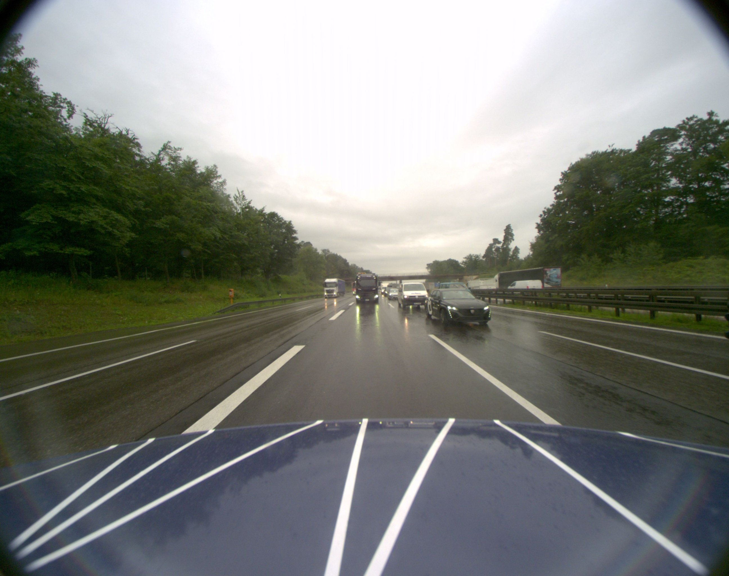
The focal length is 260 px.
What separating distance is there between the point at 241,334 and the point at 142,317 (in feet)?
31.7

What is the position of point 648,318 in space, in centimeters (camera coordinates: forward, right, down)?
(1023, 1131, 112)

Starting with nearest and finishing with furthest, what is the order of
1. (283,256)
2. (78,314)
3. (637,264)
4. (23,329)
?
(23,329), (78,314), (637,264), (283,256)

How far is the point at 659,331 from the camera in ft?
28.1

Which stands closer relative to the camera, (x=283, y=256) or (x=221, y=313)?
(x=221, y=313)

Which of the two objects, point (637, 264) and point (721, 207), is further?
point (721, 207)

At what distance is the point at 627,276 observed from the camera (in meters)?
37.0

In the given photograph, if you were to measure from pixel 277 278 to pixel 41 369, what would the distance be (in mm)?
53226

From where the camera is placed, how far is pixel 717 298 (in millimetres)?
4900

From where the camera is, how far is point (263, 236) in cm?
3677

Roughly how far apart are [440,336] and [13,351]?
51.3 ft

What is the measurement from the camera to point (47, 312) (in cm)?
1177

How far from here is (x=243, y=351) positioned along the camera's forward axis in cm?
724

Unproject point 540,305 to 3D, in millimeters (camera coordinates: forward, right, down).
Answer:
(16302, 11099, 939)

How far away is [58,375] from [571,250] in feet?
245

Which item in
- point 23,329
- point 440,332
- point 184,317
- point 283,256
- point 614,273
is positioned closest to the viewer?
point 440,332

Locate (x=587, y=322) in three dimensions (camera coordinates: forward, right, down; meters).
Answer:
(10.61, 9.20, 1.29)

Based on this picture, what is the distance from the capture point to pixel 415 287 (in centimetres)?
2050

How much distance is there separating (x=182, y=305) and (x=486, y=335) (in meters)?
21.6

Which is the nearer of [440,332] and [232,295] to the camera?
[440,332]

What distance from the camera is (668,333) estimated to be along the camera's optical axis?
26.5ft

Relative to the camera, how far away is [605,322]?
10.5 m

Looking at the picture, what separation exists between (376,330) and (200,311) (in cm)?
1650
